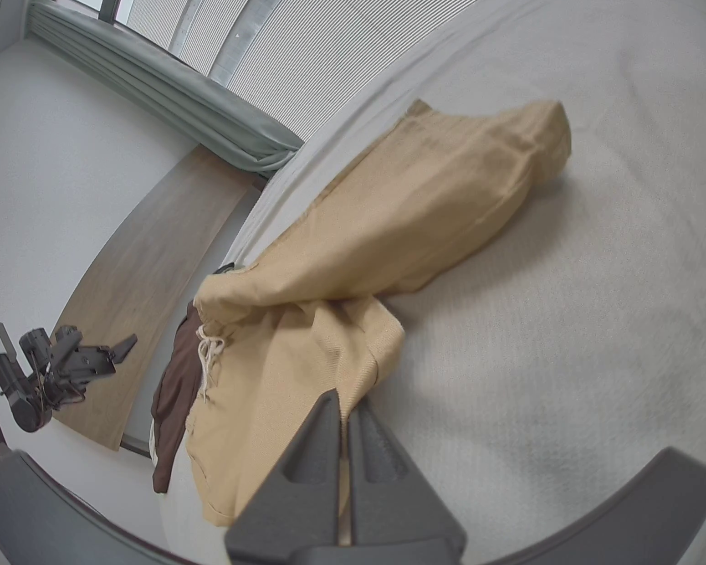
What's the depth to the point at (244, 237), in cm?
75.9 cm from the camera.
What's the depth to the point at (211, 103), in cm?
85.2 cm from the camera.
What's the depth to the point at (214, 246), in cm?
97.3 cm from the camera.
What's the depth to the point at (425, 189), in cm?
8.6 cm from the camera.
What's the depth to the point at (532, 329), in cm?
7.2 cm from the camera.
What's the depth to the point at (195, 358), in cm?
35.9 cm from the camera.
